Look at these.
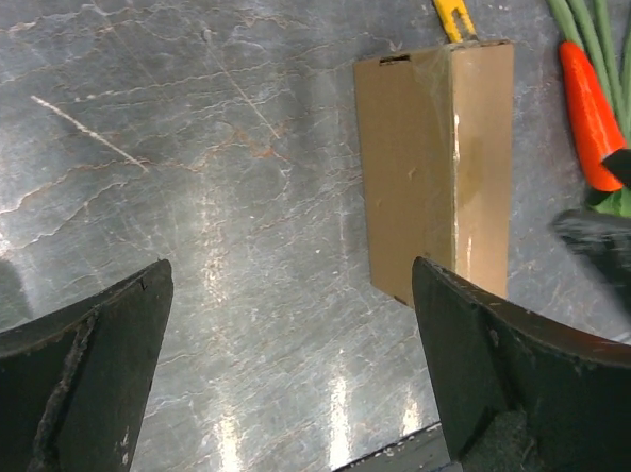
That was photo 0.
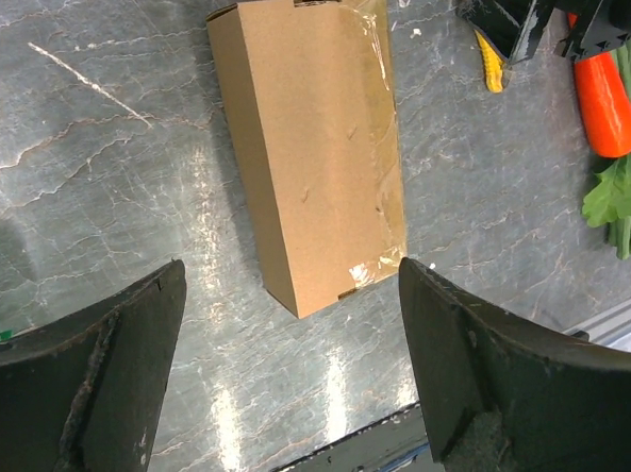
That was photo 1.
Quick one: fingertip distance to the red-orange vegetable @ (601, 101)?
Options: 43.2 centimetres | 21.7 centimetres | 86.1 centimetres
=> 43.2 centimetres
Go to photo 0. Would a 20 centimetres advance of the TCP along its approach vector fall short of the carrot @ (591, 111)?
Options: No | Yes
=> Yes
